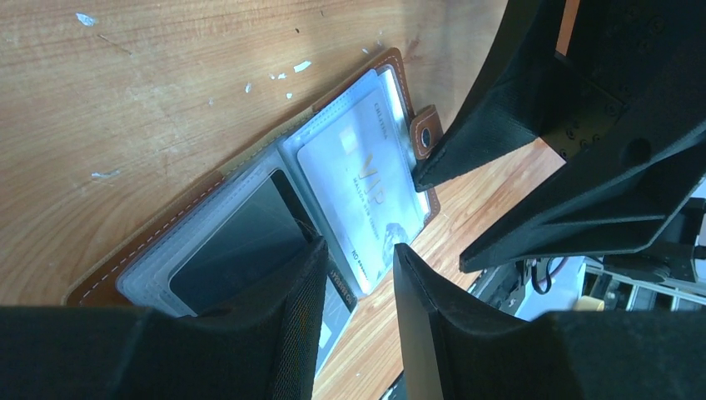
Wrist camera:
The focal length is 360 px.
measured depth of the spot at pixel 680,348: 3.2 cm
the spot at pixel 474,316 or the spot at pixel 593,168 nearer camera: The spot at pixel 474,316
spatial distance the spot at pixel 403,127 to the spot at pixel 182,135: 10.0 cm
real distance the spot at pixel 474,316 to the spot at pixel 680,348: 4.4 cm
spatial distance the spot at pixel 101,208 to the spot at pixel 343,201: 8.6 cm
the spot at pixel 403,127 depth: 17.5 cm
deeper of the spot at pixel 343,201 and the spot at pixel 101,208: The spot at pixel 343,201
